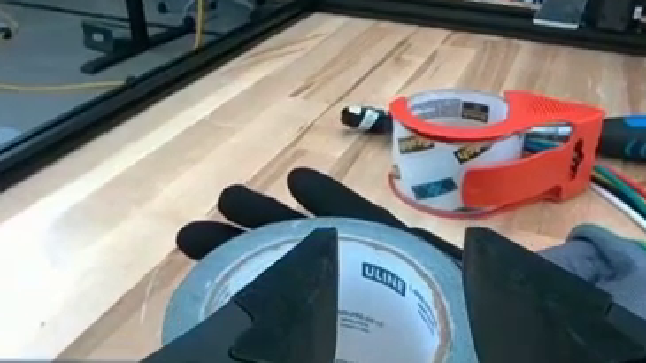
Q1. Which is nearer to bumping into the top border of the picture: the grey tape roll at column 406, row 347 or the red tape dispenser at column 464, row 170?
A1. the red tape dispenser

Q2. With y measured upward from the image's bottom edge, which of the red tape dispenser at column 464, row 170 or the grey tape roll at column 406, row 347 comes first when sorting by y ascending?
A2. the grey tape roll

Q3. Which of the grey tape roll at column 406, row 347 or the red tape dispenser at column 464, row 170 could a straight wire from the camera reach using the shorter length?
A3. the grey tape roll

